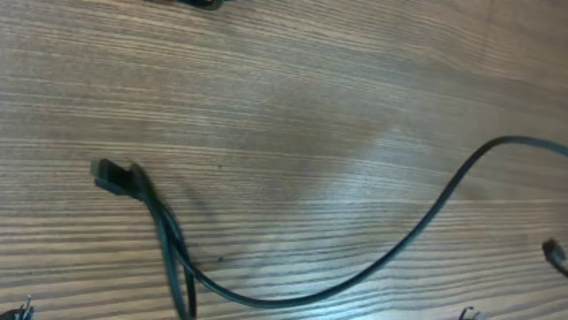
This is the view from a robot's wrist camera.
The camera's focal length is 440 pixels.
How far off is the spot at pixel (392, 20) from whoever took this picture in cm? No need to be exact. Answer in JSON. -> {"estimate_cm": 36}
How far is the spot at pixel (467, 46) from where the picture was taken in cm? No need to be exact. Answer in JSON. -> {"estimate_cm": 41}
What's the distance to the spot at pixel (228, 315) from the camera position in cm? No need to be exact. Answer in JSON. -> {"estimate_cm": 31}
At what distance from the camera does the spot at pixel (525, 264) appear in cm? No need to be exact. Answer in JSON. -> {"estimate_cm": 50}
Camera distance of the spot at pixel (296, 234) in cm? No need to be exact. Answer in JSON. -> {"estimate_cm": 34}
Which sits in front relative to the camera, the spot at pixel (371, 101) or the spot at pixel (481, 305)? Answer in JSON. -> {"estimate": "spot at pixel (371, 101)"}
